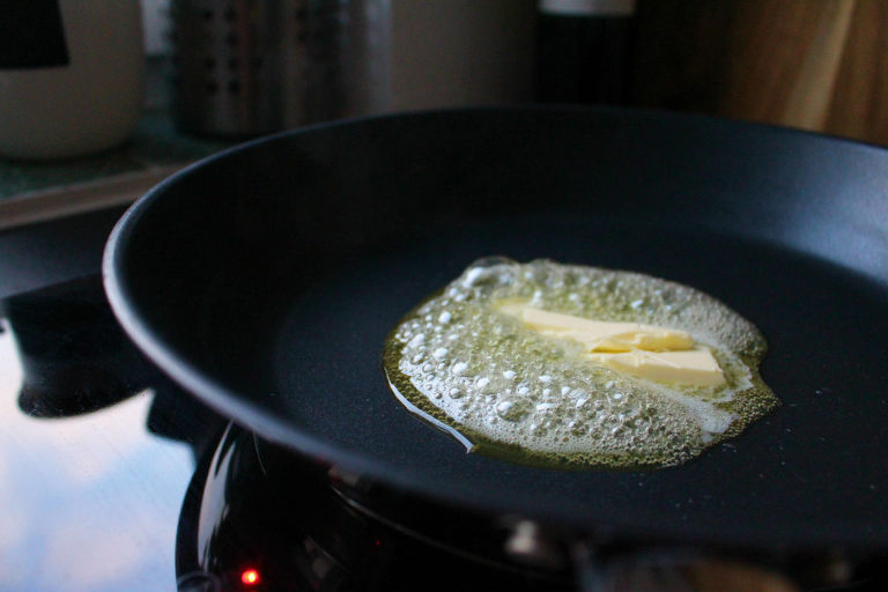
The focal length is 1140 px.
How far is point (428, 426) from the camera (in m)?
0.285
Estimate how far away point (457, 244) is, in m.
0.373
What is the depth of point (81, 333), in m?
0.318
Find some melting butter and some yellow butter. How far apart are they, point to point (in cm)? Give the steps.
Melting butter: at (577, 365), depth ≈ 30.9 cm
Yellow butter: at (627, 346), depth ≈ 31.2 cm
Difference in the image plane ≈ 1.5 cm
Depth difference = 31.2 − 30.9 = 0.3 cm
Distance = √(difference in the image plane² + depth difference²) = √(1.5² + 0.3²) = 1.5 cm
